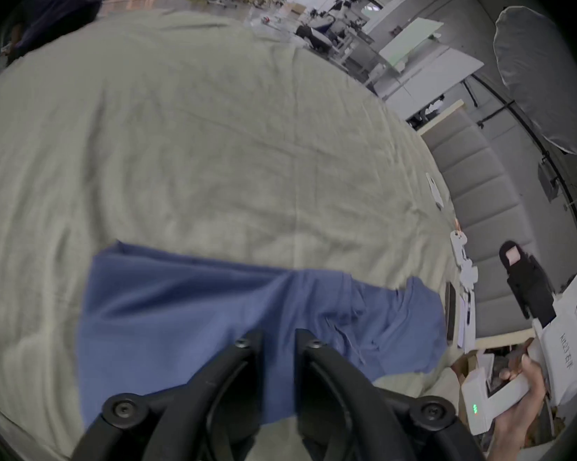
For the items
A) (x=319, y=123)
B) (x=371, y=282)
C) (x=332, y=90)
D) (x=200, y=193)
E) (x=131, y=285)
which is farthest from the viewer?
(x=332, y=90)

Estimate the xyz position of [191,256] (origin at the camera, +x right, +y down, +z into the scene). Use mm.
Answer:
(-75, 20, 141)

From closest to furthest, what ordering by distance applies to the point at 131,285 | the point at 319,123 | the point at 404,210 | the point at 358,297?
the point at 131,285 < the point at 358,297 < the point at 319,123 < the point at 404,210

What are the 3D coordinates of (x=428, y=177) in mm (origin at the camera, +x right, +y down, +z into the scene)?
(528, -208, 618)

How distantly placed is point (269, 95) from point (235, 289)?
303mm

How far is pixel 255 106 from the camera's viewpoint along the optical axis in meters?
0.250

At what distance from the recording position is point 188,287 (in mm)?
129

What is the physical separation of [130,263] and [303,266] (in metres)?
0.151

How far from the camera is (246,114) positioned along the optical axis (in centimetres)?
23.3

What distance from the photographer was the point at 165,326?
110mm

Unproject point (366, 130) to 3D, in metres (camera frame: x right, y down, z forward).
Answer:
(0.197, -0.254, 0.439)

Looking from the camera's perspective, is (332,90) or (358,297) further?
(332,90)

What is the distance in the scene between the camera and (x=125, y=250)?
0.380ft

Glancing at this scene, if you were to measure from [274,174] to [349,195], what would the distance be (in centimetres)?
12.0

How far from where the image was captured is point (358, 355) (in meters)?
0.186

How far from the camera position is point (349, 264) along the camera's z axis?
0.227 m

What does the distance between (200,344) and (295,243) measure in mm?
125

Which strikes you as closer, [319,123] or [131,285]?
[131,285]

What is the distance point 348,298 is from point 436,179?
0.836 metres

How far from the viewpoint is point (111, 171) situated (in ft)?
0.407

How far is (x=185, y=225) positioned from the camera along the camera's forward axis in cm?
14.6

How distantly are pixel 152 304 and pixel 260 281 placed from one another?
88mm
